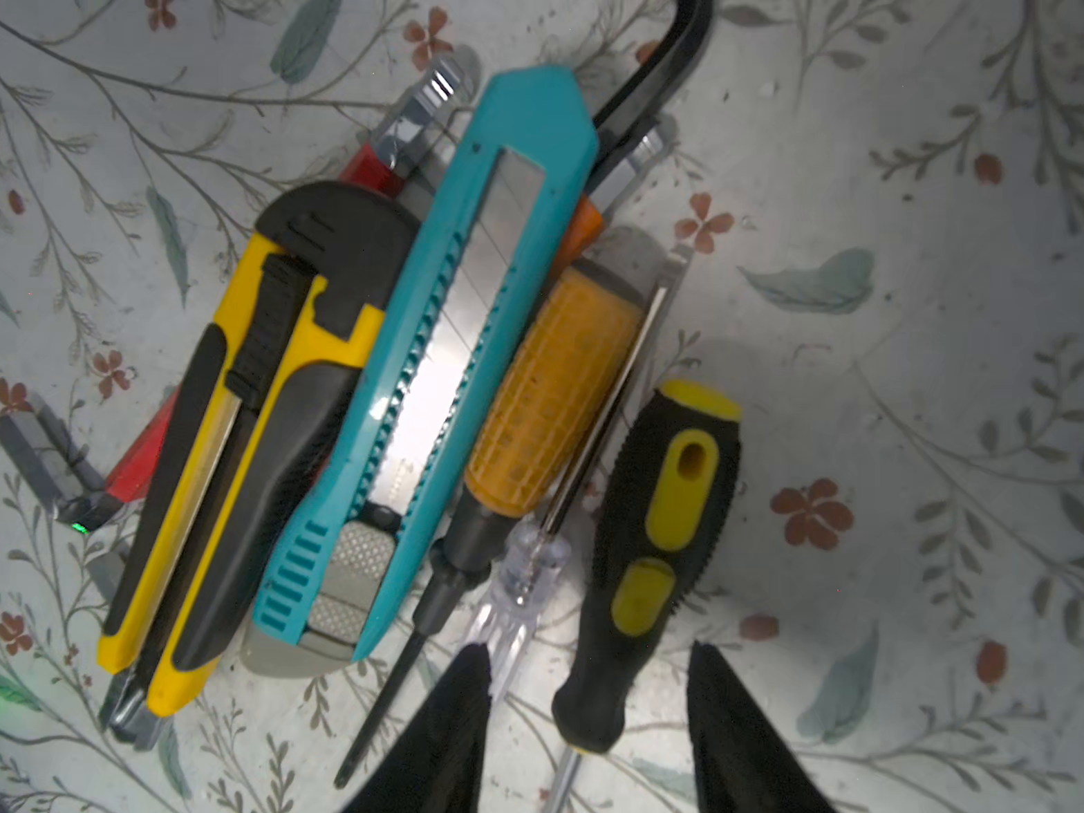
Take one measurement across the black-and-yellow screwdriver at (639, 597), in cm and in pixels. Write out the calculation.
Real span ~ 8.3 cm
Opposite edges: (596, 752), (699, 385)
Apparent span = sqrt((699 - 596)**2 + (752 - 385)**2) = 381 px
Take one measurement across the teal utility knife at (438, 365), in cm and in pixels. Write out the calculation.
Real span ~ 2.7 cm
Opposite edges: (377, 337), (495, 391)
Apparent span = sqrt((495 - 377)**2 + (391 - 337)**2) = 130 px
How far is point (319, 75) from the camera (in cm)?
12.6
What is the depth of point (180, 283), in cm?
14.1
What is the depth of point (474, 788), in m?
0.083
